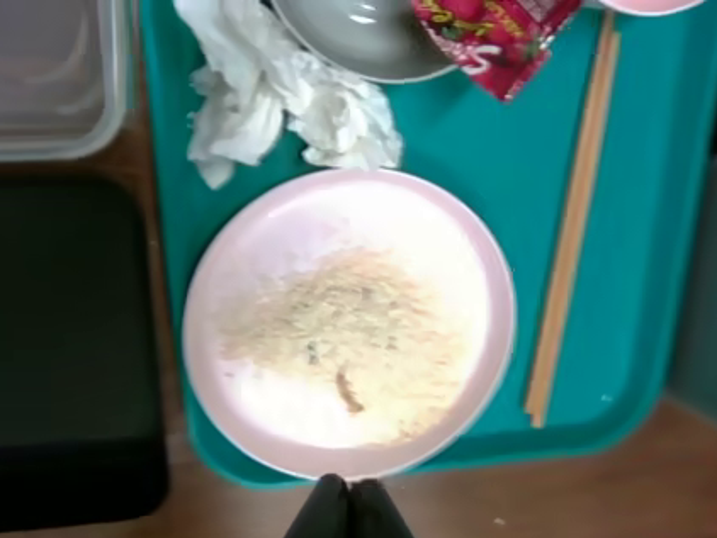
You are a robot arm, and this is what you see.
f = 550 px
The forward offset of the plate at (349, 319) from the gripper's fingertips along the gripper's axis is 0.209 m.
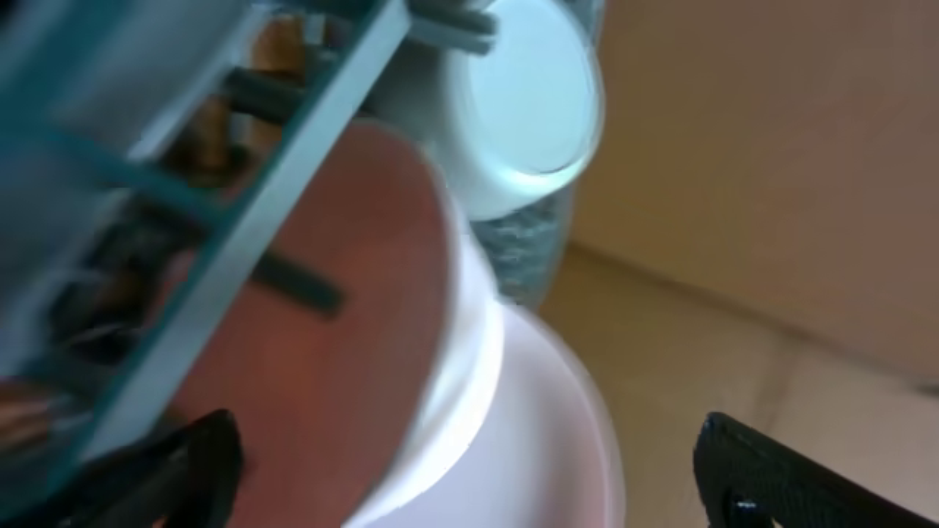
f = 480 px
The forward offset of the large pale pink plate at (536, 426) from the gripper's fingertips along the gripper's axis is 0.100 m.
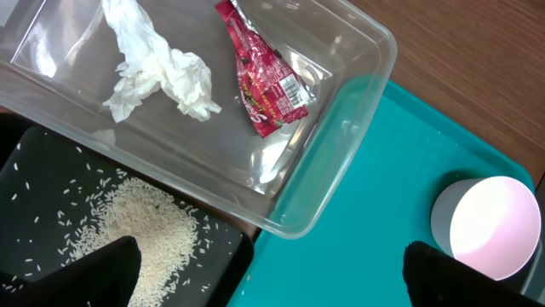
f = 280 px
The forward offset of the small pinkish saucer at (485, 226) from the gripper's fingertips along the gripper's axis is 0.205 m.
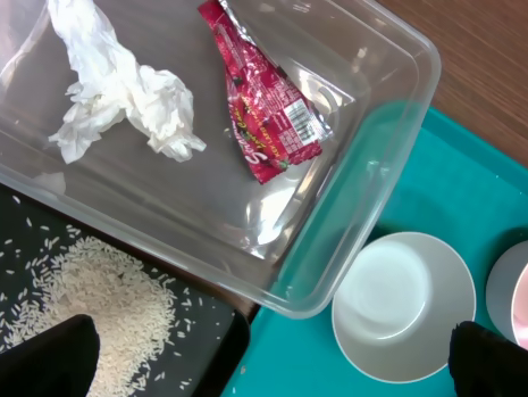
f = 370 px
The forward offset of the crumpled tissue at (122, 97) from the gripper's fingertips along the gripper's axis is 0.177 m.
